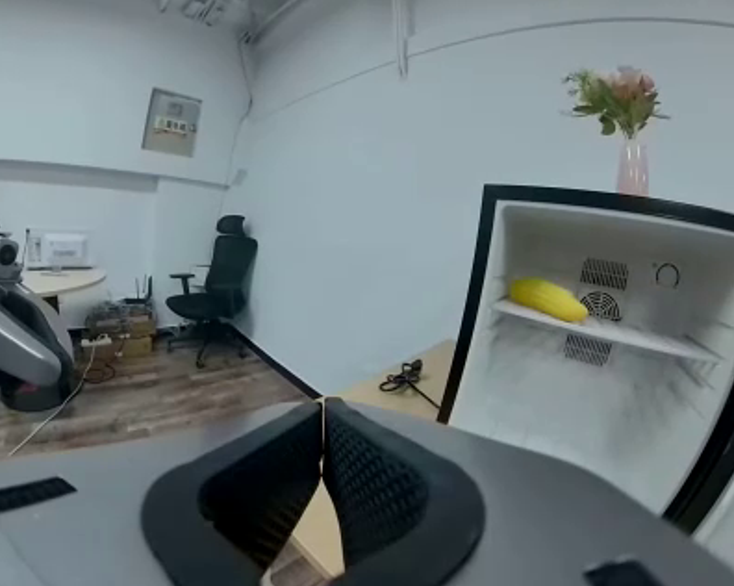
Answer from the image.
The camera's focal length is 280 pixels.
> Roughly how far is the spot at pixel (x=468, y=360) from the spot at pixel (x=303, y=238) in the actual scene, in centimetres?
approximately 159.3 centimeters
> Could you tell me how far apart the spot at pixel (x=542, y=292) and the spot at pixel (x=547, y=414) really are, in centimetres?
approximately 29.9 centimeters
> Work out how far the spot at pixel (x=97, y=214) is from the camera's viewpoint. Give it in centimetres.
approximately 156.6 centimeters
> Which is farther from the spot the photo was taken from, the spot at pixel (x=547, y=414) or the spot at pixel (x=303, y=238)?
the spot at pixel (x=303, y=238)
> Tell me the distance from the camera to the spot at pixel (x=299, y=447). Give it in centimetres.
approximately 9.6 centimeters
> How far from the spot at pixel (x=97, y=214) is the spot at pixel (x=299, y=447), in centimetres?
approximately 265.7 centimeters
